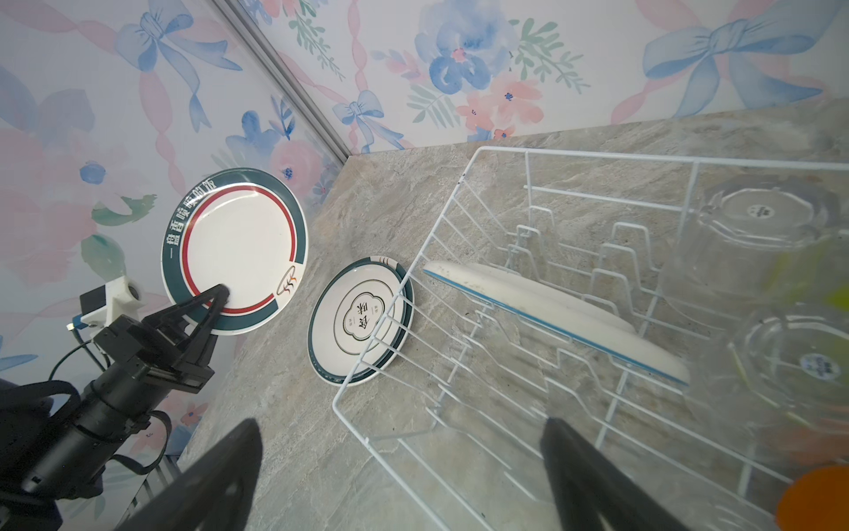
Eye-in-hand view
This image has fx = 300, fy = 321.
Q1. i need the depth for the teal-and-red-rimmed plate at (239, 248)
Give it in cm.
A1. roughly 37.1 centimetres

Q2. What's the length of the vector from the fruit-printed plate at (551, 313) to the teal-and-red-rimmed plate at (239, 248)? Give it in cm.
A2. roughly 35.5 centimetres

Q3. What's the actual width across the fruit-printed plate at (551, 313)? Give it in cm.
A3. roughly 2.3 centimetres

